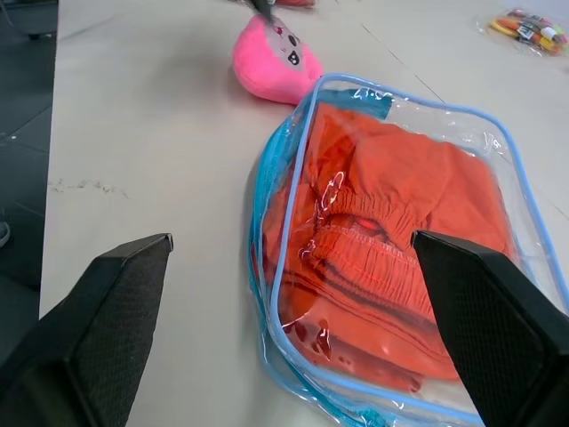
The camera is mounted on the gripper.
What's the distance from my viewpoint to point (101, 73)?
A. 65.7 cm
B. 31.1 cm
B
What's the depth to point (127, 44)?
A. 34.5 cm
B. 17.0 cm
A
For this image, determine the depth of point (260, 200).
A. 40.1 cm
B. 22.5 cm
B
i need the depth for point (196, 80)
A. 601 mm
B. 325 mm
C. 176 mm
B
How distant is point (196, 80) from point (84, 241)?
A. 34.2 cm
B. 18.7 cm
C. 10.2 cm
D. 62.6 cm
B
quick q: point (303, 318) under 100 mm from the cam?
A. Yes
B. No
B
